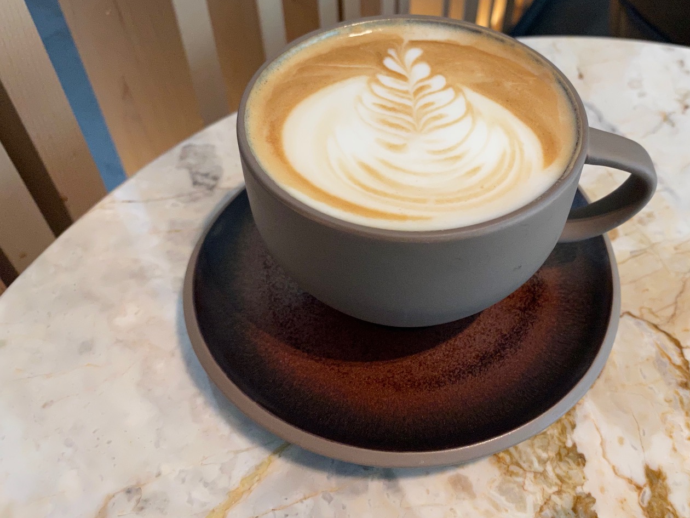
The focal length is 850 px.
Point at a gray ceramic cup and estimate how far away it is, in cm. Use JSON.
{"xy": [450, 252], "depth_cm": 24.1}
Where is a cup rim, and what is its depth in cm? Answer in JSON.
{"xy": [419, 234], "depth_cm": 23.7}
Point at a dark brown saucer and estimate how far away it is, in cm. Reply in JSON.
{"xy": [394, 364], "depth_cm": 28.5}
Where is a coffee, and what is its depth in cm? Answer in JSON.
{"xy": [412, 125], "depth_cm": 28.3}
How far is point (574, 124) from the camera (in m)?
0.28
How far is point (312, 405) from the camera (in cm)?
26.9
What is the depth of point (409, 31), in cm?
31.6
